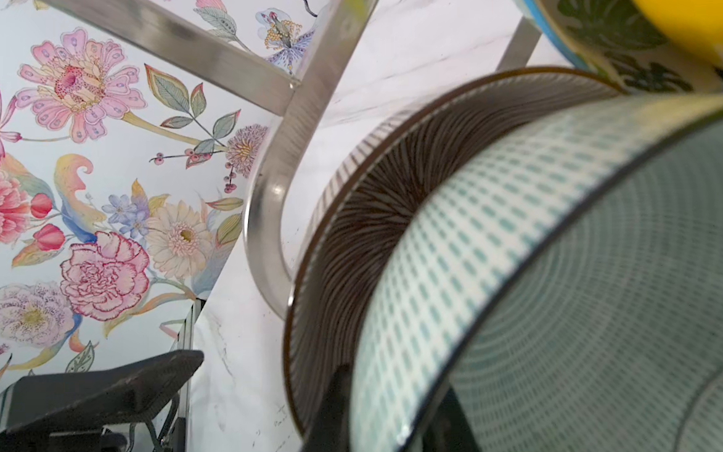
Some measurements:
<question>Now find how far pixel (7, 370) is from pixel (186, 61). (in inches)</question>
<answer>Approx. 34.9 in.</answer>
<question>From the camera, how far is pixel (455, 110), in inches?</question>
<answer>Approx. 3.3 in.</answer>
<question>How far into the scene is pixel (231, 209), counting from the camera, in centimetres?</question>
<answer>Approx. 75.8 cm.</answer>
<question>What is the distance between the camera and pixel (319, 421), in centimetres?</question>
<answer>Approx. 8.1 cm.</answer>
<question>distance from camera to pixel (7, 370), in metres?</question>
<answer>Approx. 0.772 m.</answer>
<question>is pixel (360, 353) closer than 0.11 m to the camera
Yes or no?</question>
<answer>Yes.</answer>
